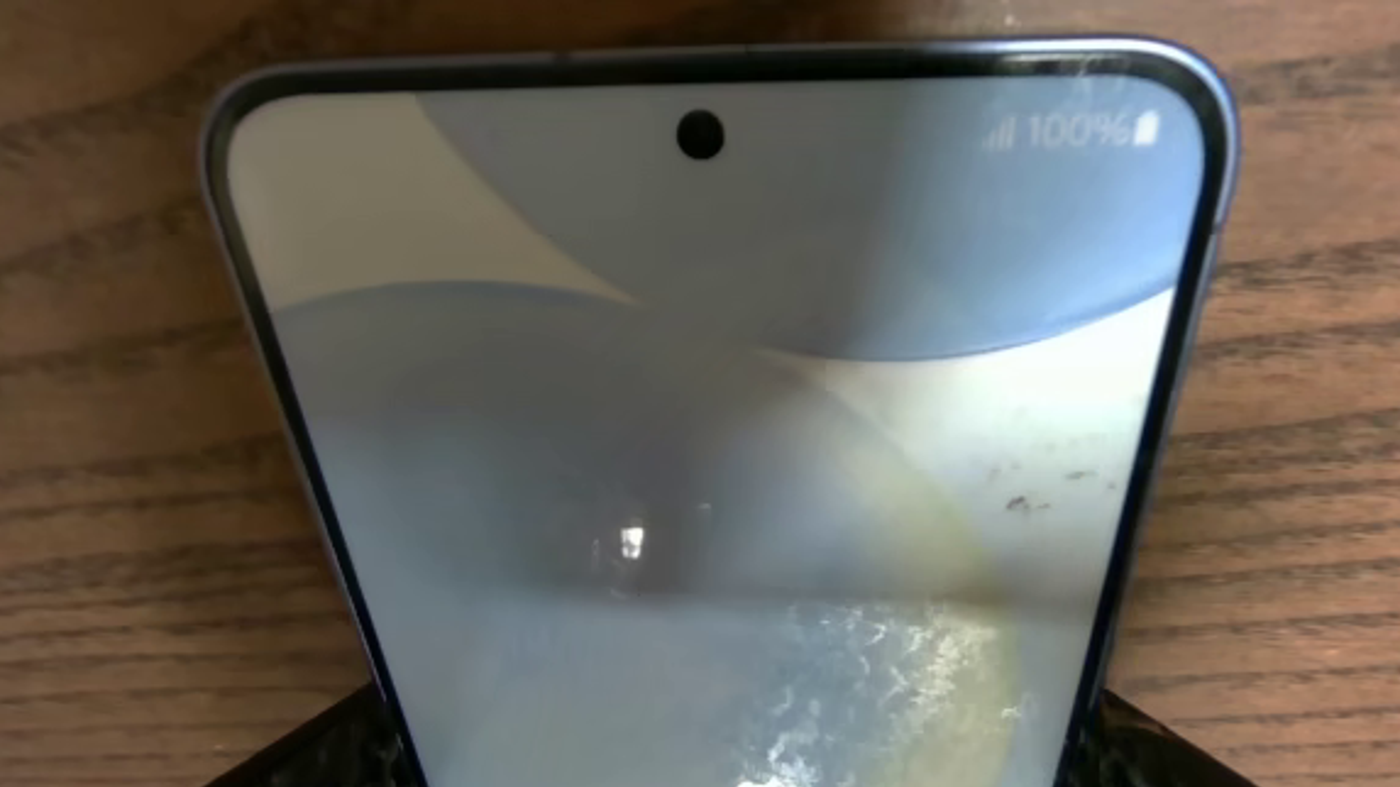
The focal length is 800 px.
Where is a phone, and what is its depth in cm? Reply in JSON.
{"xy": [724, 316], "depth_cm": 6.6}
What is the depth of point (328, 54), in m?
0.06
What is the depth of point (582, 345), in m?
0.07
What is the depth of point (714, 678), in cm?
8.4
